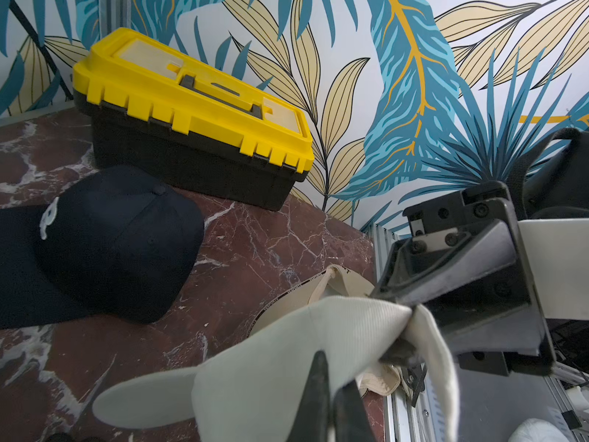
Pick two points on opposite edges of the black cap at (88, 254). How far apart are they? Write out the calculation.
Actual size ≈ 14.8 cm
Edge pixels: (86, 178), (91, 314)
Size in pixels = sqrt((91 - 86)^2 + (314 - 178)^2) = 136 px
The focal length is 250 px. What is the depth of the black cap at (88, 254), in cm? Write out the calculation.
Depth = focal length * actual size / size in pixels = 250 * 14.8 / 136 = 27.2 cm
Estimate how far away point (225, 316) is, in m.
0.363
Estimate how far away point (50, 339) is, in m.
0.259
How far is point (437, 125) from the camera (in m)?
0.584
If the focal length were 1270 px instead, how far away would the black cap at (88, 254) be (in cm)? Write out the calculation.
Depth = focal length * actual size / size in pixels = 1270 * 14.8 / 136 = 138.2 cm
